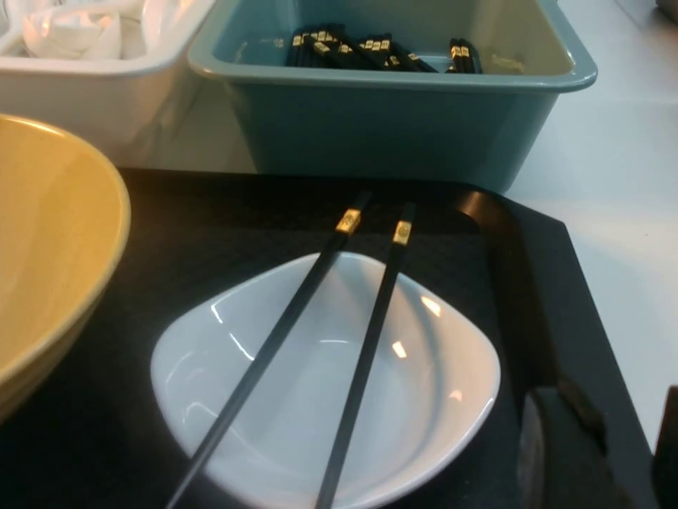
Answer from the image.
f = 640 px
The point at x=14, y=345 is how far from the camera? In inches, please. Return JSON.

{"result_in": 12.0}

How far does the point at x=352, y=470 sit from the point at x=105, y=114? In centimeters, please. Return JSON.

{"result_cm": 26.0}

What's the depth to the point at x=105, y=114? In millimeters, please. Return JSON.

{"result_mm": 394}

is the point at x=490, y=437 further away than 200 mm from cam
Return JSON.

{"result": true}

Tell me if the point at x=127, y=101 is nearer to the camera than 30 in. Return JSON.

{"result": true}

